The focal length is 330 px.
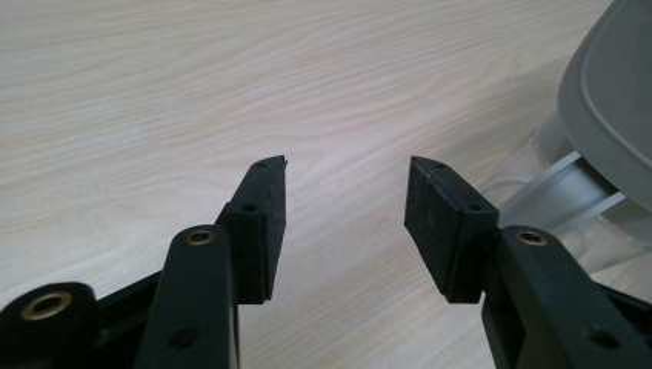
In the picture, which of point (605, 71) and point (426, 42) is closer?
point (605, 71)

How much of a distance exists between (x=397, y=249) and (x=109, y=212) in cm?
15.9

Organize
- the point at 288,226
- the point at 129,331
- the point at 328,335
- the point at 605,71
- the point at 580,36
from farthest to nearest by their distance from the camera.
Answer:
the point at 580,36
the point at 288,226
the point at 328,335
the point at 605,71
the point at 129,331

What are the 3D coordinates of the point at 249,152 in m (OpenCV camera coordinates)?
(-0.049, -0.020, 0.213)

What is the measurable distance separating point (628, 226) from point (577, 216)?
0.028 meters

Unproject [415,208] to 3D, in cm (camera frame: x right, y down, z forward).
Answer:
(3.0, 0.8, 11.3)

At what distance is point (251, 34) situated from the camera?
0.915ft

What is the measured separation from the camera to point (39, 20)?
0.808 feet

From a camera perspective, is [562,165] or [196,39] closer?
[562,165]

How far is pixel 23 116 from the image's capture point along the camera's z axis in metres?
0.200

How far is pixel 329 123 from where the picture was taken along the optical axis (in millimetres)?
238

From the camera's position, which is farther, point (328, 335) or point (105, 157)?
point (105, 157)

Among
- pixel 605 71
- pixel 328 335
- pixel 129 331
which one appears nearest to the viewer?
pixel 129 331

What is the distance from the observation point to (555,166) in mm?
125

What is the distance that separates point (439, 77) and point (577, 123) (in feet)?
0.605

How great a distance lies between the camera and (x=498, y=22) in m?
0.362

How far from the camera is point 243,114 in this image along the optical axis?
0.753 ft

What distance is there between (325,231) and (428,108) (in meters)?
0.140

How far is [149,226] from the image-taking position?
176 mm

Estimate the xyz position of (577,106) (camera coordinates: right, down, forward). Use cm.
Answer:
(8.8, -2.7, 11.6)

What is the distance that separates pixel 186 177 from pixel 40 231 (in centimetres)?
7.3

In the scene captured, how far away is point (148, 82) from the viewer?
231 millimetres
